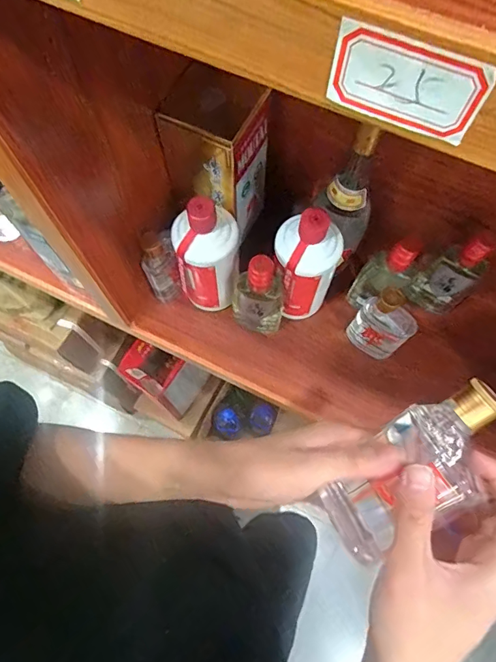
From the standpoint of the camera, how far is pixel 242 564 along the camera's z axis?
467mm

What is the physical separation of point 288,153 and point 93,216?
0.833 ft

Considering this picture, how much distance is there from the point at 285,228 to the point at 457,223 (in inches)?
8.77

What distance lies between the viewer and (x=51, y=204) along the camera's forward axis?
0.443 m

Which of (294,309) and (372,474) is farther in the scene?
(294,309)

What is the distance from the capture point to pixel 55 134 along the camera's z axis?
0.369m

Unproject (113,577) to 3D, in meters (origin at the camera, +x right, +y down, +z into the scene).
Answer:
(-0.111, 0.204, 0.354)

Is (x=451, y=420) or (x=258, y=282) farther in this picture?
(x=258, y=282)

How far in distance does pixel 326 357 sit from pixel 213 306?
16.8 centimetres

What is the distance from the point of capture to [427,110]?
4.90 inches

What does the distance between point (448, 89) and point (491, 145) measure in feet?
0.071

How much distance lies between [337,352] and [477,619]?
373 mm

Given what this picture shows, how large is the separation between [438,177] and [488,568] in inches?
15.73

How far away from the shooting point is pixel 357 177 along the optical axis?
1.548ft

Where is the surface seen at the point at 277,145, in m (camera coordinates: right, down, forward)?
(0.037, -0.234, 0.540)

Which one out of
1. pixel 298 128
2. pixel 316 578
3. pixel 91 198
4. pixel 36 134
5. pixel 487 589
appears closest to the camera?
pixel 487 589

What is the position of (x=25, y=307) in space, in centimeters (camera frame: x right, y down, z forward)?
(-47.0, -4.9, 90.4)

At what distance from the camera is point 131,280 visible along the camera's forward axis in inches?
21.60

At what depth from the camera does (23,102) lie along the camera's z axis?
0.327 metres

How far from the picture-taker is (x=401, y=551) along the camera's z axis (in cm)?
23.7

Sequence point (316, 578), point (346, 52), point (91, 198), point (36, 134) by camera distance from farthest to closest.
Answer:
point (316, 578) → point (91, 198) → point (36, 134) → point (346, 52)

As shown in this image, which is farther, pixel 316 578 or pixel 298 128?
pixel 316 578

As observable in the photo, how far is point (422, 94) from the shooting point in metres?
0.121
